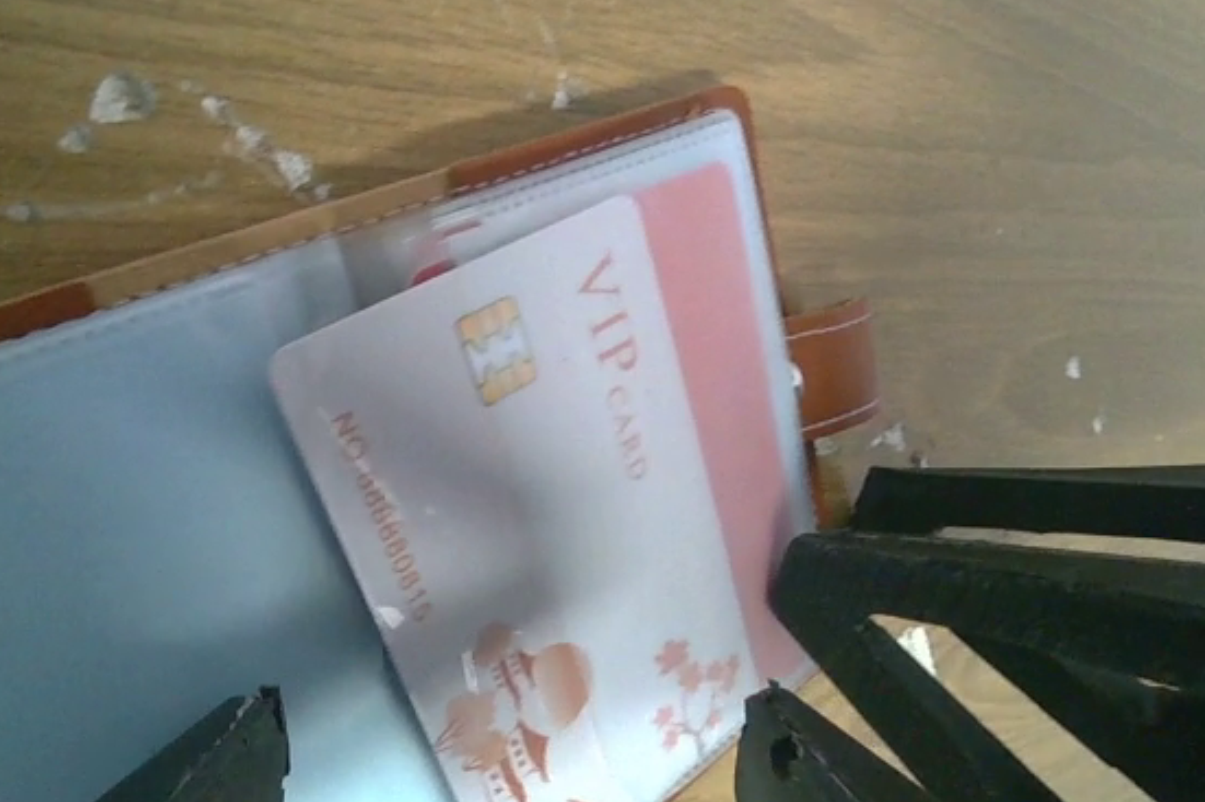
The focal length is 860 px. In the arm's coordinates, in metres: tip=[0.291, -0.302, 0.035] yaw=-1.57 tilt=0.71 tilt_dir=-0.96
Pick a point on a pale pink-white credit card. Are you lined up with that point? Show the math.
Pale pink-white credit card: at (541, 433)
Going straight down, the gripper lands at: (451, 715)
Gap right in the picture: about 0.012 m
Gap up in the picture: about 0.035 m
Picture right, in the arm's axes = (cos(yaw), sin(yaw)) = (cos(-1.57), sin(-1.57)) = (0.001, -1.000)
Picture up, in the arm's axes = (-sin(yaw), cos(yaw)) = (1.000, 0.001)
Move = gap right * picture right + gap up * picture up = 0.012 * (0.001, -1.000) + 0.035 * (1.000, 0.001) = (0.035, -0.012) m
New position = tip + move = (0.291, -0.302) + (0.035, -0.012) = (0.326, -0.314) m
Length of the move = sqrt(0.035^2 + (-0.012)^2) = 0.037 m
Lined up (within 0.02 m)? 0.037 >= 0.02, so no
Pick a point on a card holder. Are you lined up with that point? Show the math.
Card holder: at (71, 543)
Going straight down, the gripper lands at: (451, 715)
Gap right in the picture: about -0.041 m
Gap up in the picture: about 0.026 m
Picture right, in the arm's axes = (cos(yaw), sin(yaw)) = (cos(-1.57), sin(-1.57)) = (0.001, -1.000)
Picture up, in the arm's axes = (-sin(yaw), cos(yaw)) = (1.000, 0.001)
Move = gap right * picture right + gap up * picture up = -0.041 * (0.001, -1.000) + 0.026 * (1.000, 0.001) = (0.026, 0.041) m
New position = tip + move = (0.291, -0.302) + (0.026, 0.041) = (0.317, -0.261) m
Length of the move = sqrt(0.026^2 + 0.041^2) = 0.049 m
Lined up (within 0.02 m)? 0.049 >= 0.02, so no
